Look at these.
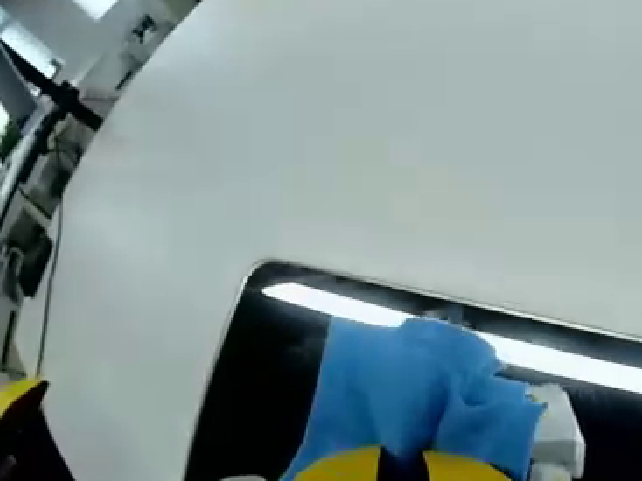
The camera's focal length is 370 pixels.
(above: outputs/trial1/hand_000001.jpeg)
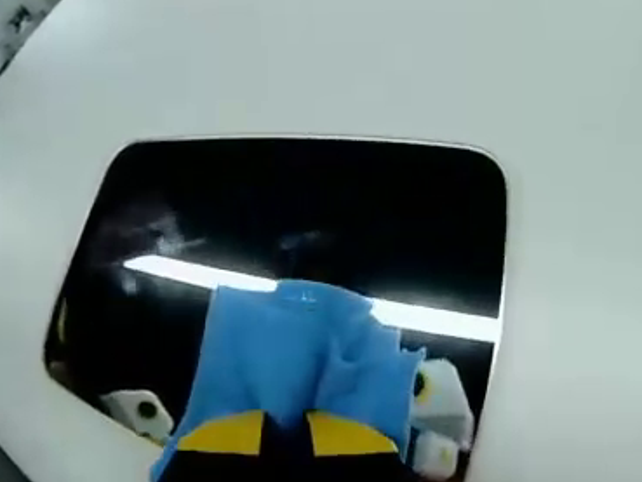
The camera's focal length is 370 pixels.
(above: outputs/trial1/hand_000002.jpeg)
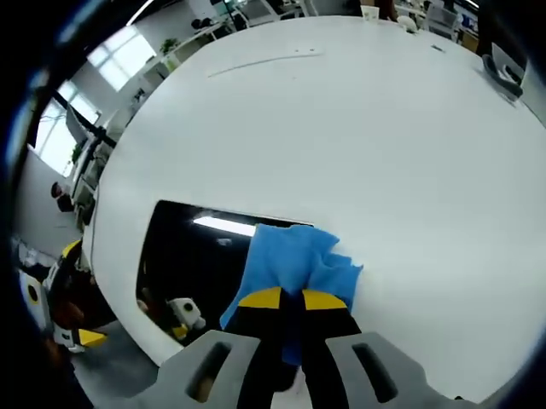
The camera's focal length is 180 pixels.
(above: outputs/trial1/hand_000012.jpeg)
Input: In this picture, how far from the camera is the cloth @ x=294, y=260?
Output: 111mm
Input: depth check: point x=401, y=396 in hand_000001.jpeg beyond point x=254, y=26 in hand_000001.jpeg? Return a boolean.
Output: false
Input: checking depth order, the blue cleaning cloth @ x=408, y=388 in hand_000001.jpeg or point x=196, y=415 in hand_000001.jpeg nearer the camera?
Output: the blue cleaning cloth @ x=408, y=388 in hand_000001.jpeg
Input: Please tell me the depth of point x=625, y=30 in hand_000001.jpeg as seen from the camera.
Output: 153mm
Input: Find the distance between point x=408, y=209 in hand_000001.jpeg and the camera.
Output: 172mm
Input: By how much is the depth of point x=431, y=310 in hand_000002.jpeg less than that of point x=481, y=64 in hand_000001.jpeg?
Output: 62mm
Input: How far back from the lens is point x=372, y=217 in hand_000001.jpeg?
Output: 180mm
